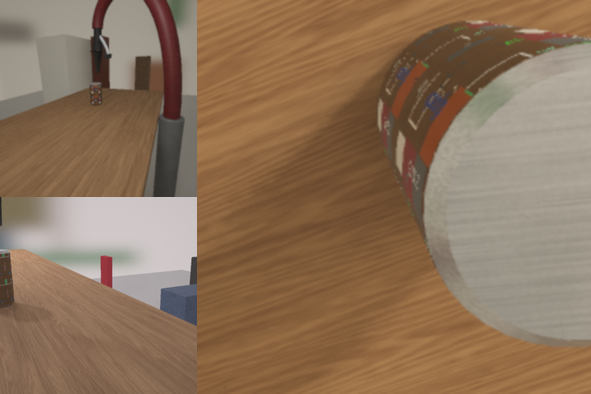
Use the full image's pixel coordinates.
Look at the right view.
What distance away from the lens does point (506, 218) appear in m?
0.14

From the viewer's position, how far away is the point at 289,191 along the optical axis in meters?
0.26

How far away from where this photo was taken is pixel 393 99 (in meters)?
0.21

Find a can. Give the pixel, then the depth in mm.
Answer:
(564, 176), 138 mm

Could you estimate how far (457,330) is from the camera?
284 millimetres

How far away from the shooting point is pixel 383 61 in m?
0.25

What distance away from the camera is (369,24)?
24.3cm

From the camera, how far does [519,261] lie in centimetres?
14.3

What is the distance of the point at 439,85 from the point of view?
6.44 inches
